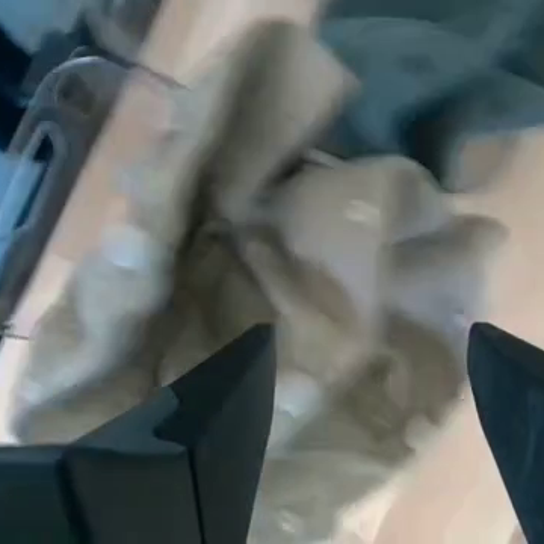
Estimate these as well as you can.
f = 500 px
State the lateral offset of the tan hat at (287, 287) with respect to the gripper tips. Left 22 mm.
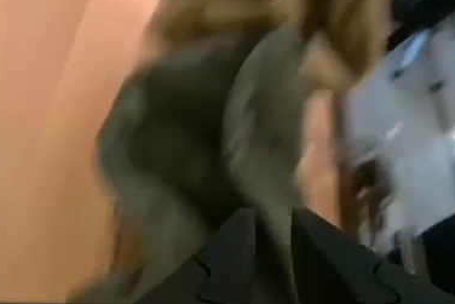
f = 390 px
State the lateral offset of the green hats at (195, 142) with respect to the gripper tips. Left 26 mm.
